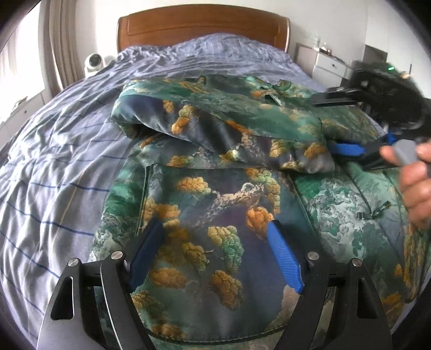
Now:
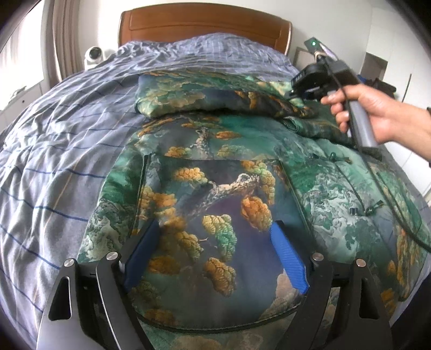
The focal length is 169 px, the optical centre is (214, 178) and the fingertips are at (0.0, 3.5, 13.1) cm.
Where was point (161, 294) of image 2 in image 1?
[167, 309]
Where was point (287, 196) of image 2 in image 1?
[293, 203]
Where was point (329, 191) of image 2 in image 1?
[335, 195]
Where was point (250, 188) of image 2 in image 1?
[255, 198]
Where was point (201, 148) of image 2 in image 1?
[203, 157]
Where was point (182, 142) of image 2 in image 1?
[184, 151]
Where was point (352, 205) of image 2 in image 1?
[359, 209]
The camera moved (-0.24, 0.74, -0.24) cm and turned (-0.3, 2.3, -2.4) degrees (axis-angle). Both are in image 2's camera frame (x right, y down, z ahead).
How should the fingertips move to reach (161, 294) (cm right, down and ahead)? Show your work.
In image 1: (167, 309)
Lens distortion: too large to triangulate
Depth by eye ≈ 6.8 cm
Right of the camera ≈ -2.7 cm
Down from the camera ≈ 6.1 cm
Offset = (right, down, depth) - fingertips = (-2.7, 6.1, 6.8) - (0.0, 3.5, 13.1) = (-2.7, 2.6, -6.3) cm
Between the fingers? no
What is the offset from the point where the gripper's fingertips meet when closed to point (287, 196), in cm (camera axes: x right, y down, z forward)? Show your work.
In image 1: (293, 203)
Lens distortion: small
Without the rotation = (293, 203) rotated by (0.3, -2.3, 2.4) degrees = (284, 205)
Disparity in y = 205 - 196 = 9 px, too small to triangulate
Depth by eye ≈ 13.0 cm
Right of the camera ≈ 6.1 cm
Down from the camera ≈ 1.5 cm
Offset = (right, down, depth) - fingertips = (6.1, 1.5, 13.0) - (0.0, 3.5, 13.1) = (6.1, -2.0, -0.1) cm
Between the fingers? no
